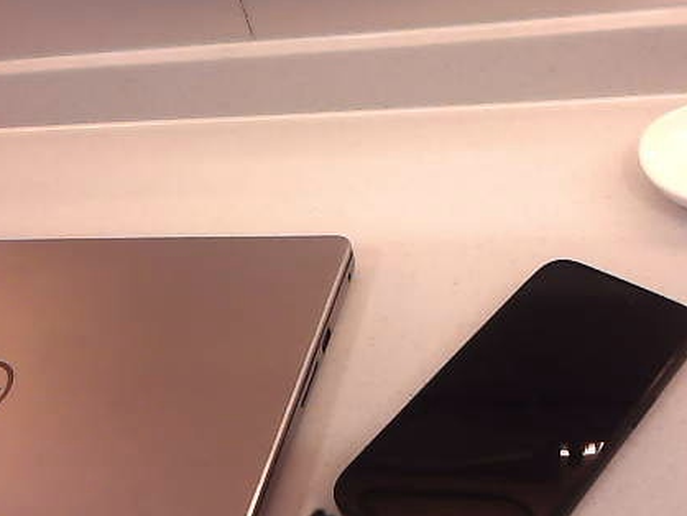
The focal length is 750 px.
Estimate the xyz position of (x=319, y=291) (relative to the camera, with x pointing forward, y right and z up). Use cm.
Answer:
(37.3, -1.2, -1.7)

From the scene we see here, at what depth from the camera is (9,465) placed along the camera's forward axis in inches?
13.17

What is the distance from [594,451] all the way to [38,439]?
0.237 meters

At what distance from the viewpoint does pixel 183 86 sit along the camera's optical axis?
570 millimetres

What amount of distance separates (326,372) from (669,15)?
0.307 meters

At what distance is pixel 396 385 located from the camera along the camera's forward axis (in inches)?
13.53

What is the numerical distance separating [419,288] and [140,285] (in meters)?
0.149

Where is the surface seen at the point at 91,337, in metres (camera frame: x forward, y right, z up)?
(0.387, -0.125, -0.040)

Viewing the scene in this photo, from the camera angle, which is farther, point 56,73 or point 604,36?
point 56,73

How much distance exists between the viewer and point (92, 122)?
61.7 cm

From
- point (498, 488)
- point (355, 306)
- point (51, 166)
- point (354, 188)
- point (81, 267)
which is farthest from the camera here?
point (51, 166)

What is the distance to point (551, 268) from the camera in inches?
14.30

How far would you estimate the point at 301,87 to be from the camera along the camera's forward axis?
544mm

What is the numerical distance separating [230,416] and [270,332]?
0.159 feet

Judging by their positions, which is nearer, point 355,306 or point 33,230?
point 355,306

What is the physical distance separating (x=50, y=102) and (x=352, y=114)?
9.70 inches

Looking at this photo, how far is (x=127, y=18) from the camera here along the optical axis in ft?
1.838

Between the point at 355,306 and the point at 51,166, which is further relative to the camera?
the point at 51,166

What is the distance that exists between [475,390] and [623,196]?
163 mm

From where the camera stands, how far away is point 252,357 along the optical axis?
34.9 centimetres

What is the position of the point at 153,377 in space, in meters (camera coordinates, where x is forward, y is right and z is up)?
(0.354, -0.087, -0.055)

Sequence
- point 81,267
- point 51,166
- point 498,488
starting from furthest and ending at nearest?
point 51,166, point 81,267, point 498,488

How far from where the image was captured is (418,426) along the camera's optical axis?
0.313 meters
